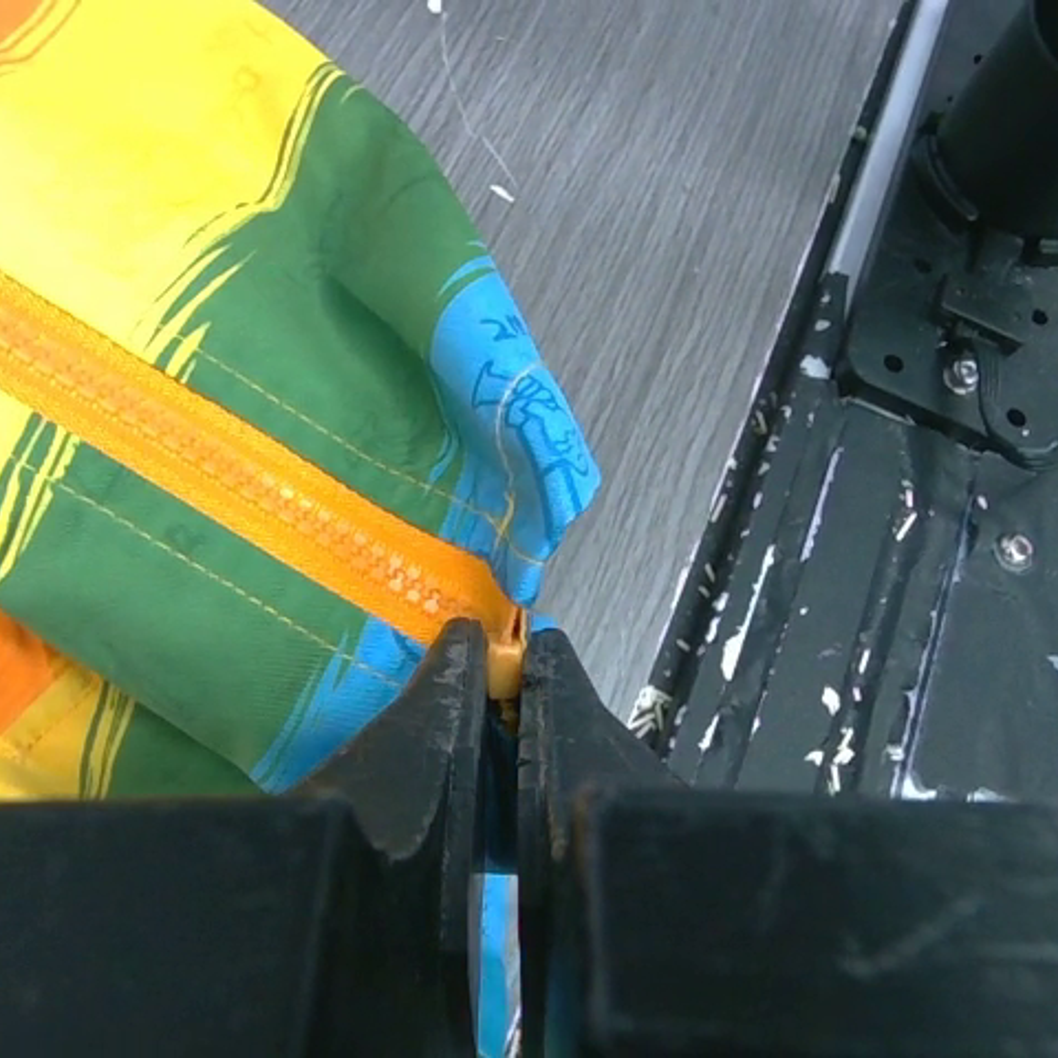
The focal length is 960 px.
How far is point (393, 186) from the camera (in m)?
0.181
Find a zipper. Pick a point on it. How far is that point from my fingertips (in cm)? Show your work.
Where the fingertips would meet: at (497, 650), depth ≈ 14.9 cm
Zipper: at (20, 364), depth ≈ 15.1 cm
Forward = object depth - fingertip depth = 15.1 - 14.9 = 0.2 cm
Right of the fingertips ≈ -7.6 cm
Down from the fingertips ≈ -4.5 cm
Straight-line distance = sqrt(forward^2 + right^2 + down^2) = sqrt(0.2^2 + (-7.6)^2 + (-4.5)^2) = 8.8 cm
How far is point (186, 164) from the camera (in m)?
0.187
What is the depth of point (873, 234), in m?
0.310
